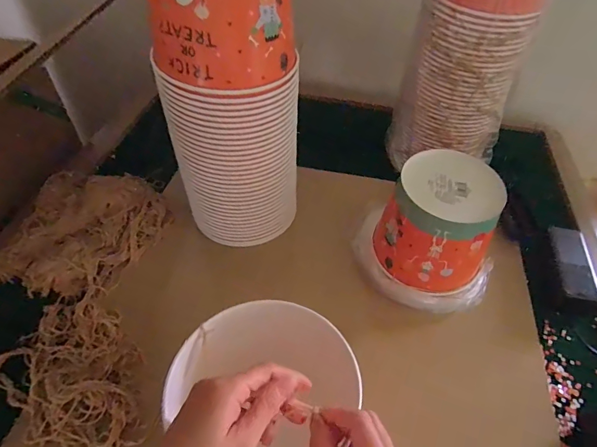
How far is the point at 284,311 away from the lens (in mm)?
396

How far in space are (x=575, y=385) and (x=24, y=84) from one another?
935 mm

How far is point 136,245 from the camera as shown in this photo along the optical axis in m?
0.583

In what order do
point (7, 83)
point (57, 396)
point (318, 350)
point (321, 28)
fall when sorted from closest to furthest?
point (318, 350) → point (57, 396) → point (7, 83) → point (321, 28)

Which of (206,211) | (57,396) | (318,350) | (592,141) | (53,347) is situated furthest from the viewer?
(592,141)

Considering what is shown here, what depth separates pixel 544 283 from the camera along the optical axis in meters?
0.552

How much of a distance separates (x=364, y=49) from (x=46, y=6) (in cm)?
70.4

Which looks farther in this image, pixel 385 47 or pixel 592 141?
pixel 592 141

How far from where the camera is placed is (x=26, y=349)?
0.498 m

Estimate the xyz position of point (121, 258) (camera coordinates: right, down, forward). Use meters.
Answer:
(-0.249, 0.050, 0.578)

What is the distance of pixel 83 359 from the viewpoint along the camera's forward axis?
0.473 m

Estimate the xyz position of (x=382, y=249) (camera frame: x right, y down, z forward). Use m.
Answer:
(0.118, 0.036, 0.536)

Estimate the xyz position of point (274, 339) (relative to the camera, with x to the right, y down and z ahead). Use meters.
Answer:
(-0.023, 0.115, 0.391)

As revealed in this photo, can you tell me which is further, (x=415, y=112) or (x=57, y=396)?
(x=415, y=112)

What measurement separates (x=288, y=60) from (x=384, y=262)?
288 mm

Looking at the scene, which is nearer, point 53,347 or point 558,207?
point 53,347

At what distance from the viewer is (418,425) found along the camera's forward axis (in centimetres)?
41.9

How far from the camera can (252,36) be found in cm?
37.9

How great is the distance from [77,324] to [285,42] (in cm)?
41.5

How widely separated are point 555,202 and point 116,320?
0.692 meters

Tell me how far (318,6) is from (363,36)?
11.7 cm

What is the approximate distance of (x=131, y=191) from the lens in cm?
61.5

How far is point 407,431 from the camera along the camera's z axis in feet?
1.379
